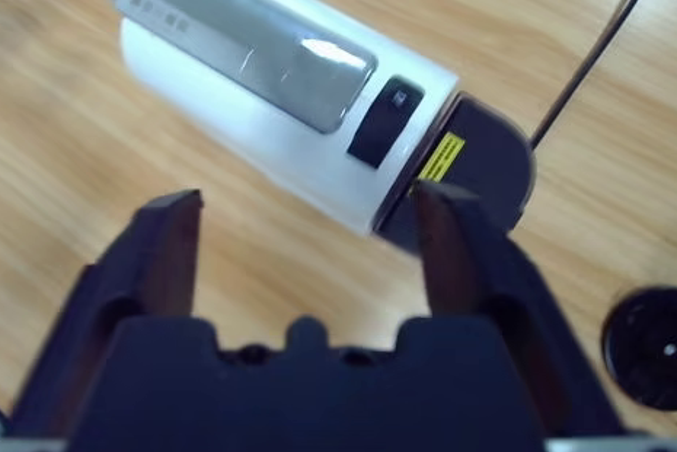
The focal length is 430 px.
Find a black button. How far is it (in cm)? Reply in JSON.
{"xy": [398, 101], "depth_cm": 22.6}
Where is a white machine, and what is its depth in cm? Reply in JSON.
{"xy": [323, 101], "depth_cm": 23.3}
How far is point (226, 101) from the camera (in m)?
0.257
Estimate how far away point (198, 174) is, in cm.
47.5
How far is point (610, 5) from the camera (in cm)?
43.1
